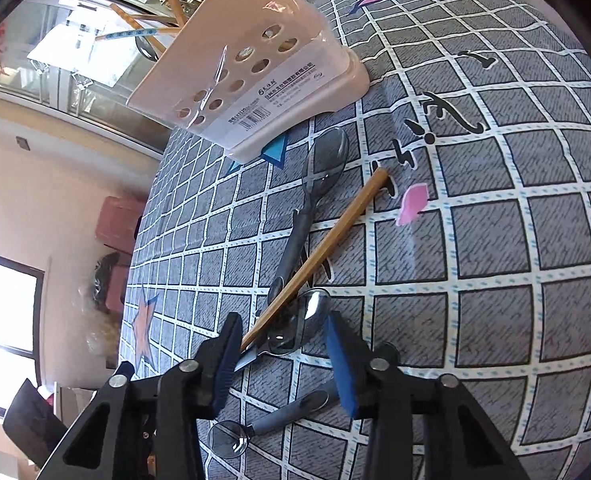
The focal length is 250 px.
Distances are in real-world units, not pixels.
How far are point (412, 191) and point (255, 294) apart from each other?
0.397 feet

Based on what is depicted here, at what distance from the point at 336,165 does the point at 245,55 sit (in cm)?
9.8

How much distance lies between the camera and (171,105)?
15.5 centimetres

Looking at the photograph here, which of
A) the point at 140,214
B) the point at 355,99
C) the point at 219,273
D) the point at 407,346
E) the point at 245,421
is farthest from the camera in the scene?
the point at 140,214

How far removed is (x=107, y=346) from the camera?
110.5 centimetres

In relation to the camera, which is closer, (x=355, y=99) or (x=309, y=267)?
(x=309, y=267)

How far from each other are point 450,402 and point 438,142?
124 mm

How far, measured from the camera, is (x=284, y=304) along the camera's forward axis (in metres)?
0.14

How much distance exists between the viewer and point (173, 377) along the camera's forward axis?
66 mm

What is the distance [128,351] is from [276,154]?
1.422ft

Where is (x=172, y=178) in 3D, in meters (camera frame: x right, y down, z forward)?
(-0.220, -0.114, 0.394)

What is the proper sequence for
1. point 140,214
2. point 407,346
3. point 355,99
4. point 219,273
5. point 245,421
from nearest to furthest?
point 407,346, point 245,421, point 355,99, point 219,273, point 140,214

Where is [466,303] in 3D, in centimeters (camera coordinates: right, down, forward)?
(7.4, 2.5, 8.5)

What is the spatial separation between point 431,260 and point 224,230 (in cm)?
17.4

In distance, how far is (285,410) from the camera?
0.12m

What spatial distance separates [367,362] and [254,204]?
0.15 m

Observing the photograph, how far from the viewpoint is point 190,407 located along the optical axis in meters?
0.06

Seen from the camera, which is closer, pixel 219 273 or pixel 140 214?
pixel 219 273

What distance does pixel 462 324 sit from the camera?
0.272ft

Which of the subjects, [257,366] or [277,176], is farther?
[277,176]

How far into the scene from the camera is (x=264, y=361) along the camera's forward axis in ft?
0.47

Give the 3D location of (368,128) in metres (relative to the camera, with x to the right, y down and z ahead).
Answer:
(0.048, -0.074, 0.146)

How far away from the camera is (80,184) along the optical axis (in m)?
1.13
